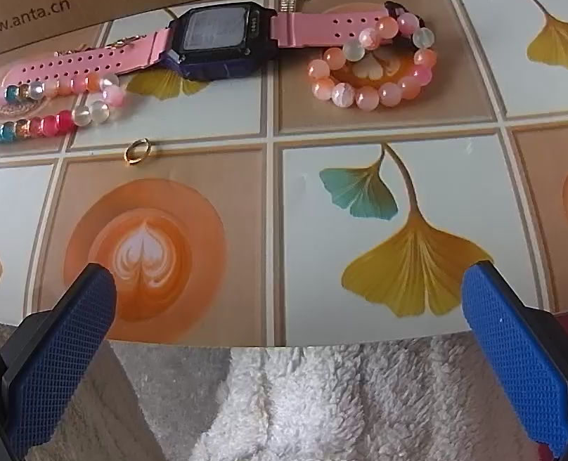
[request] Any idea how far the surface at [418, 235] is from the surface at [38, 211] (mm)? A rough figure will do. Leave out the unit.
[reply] 171
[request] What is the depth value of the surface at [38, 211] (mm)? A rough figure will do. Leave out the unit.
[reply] 185
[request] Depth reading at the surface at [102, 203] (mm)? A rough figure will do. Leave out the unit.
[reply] 182
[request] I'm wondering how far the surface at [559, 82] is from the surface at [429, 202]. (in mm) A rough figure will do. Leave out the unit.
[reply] 100
